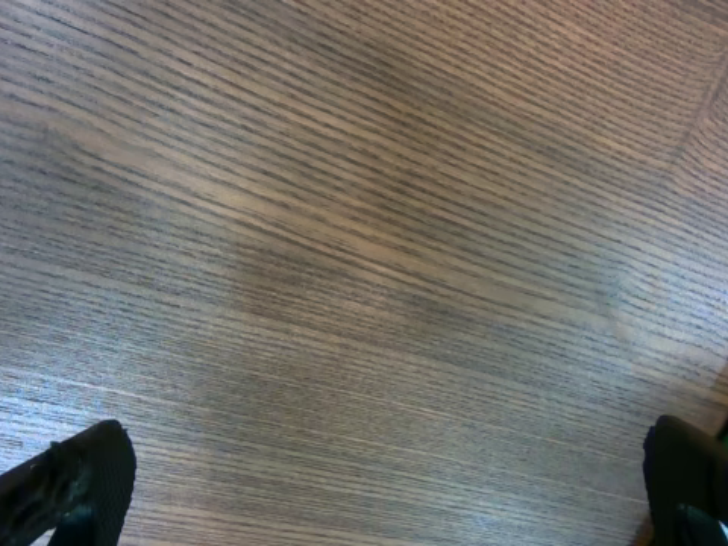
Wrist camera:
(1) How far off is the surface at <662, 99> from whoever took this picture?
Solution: 0.141 m
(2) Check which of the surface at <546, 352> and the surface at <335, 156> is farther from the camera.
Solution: the surface at <546, 352>
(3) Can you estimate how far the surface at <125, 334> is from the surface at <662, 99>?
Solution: 0.169 m
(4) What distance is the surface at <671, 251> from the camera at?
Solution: 0.153 m
